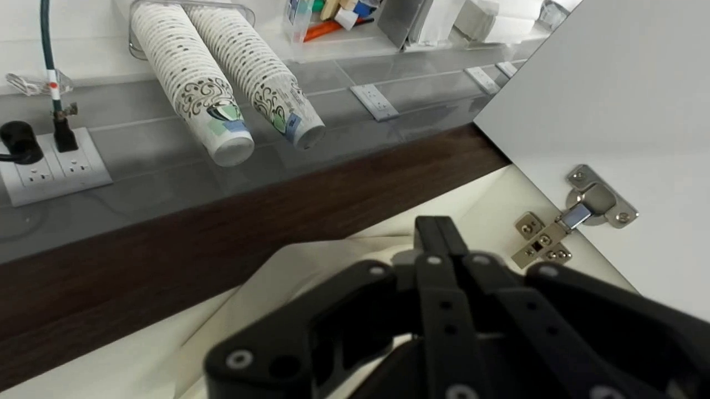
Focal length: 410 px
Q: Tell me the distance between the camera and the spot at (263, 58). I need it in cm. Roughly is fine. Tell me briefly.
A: 68 centimetres or so.
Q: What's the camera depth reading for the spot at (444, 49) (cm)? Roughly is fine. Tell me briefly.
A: 125 centimetres, roughly.
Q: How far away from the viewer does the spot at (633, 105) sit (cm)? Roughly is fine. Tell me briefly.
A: Around 31 centimetres.
